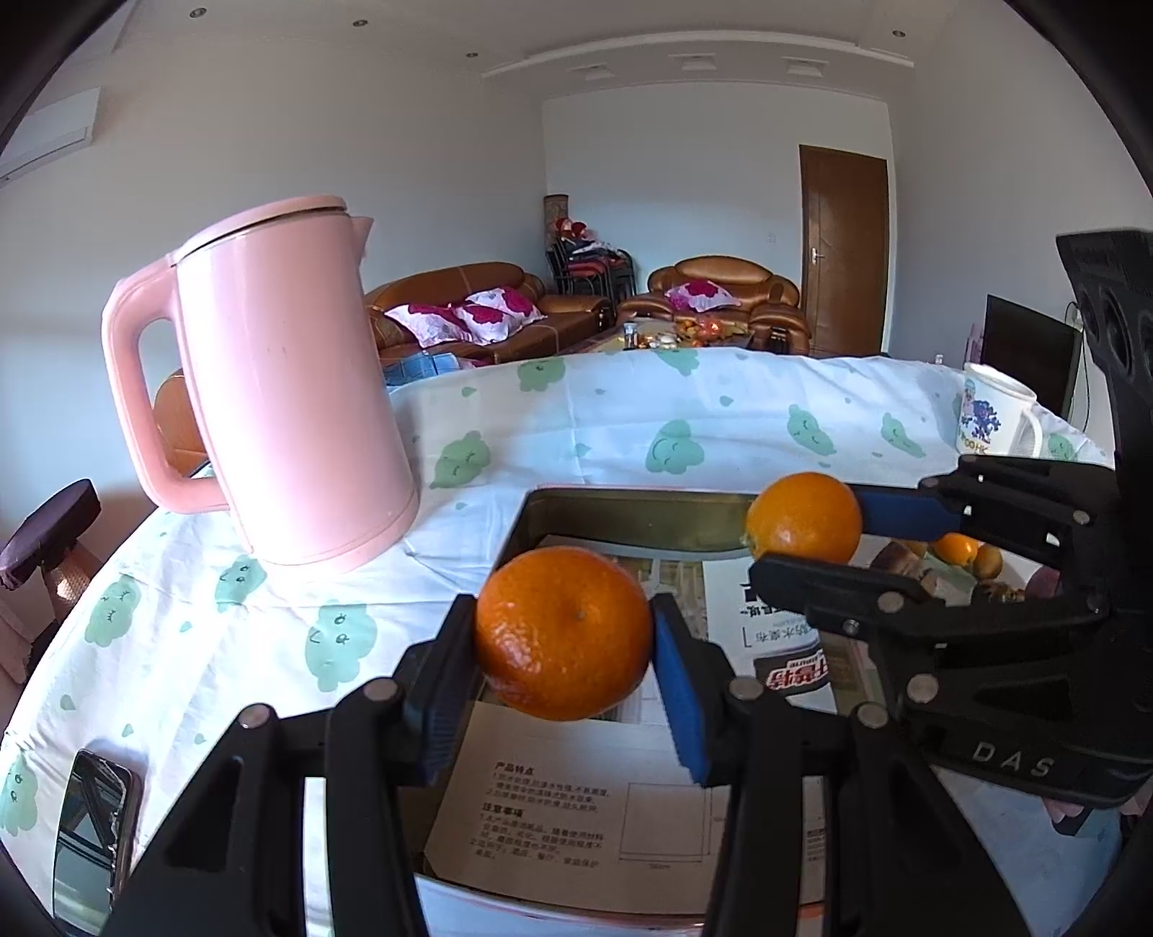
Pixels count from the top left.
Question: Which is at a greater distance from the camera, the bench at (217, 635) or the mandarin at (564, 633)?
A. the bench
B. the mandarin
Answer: A

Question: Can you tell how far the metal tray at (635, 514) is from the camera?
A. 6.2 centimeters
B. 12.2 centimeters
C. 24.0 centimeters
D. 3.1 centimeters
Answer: C

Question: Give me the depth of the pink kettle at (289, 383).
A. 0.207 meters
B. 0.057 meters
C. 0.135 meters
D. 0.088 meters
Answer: A

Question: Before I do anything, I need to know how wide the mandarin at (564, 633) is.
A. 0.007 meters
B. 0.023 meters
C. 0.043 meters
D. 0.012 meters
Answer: C

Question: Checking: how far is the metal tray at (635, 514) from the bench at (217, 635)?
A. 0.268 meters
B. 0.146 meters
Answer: A

